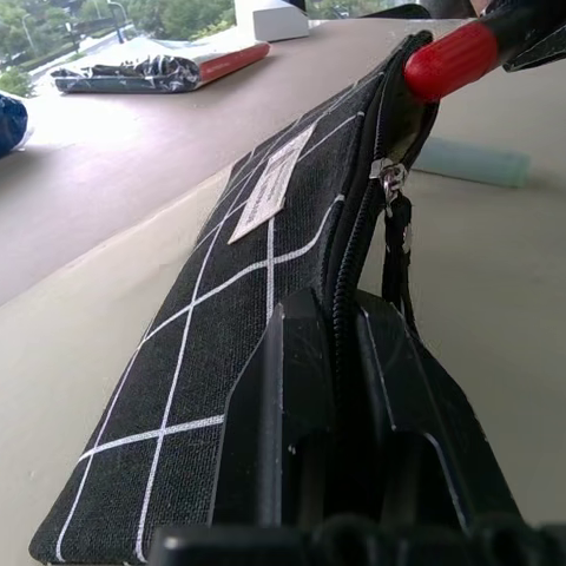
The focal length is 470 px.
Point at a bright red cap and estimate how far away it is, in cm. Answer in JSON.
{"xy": [449, 64], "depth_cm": 12.5}
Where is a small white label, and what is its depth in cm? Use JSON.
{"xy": [263, 205], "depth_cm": 16.0}
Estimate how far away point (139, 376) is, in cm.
14.8
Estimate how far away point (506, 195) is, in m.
0.243
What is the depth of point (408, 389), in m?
0.065
